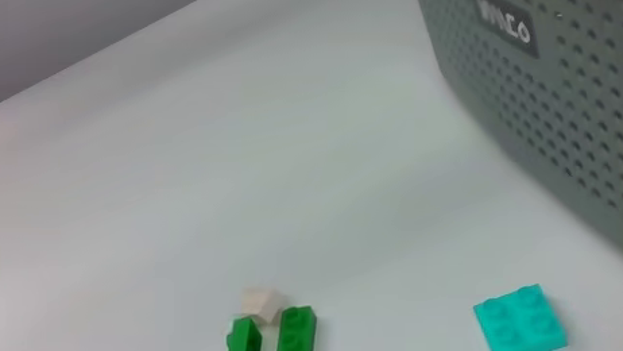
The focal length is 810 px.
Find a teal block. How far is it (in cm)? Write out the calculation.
Pixel: (521, 324)
Endpoints: (486, 337), (555, 313)
Size in the image = sqrt((555 - 486)^2 + (337 - 313)^2) = 73 px
Actual size ≈ 3.2 cm
Depth = focal length * actual size / size in the image = 810 * 3.2 / 73 = 35.5 cm
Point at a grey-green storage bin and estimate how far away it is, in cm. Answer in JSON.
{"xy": [592, 24], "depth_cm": 29.7}
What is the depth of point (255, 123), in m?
0.583
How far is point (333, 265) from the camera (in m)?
0.445
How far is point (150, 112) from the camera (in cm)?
64.8
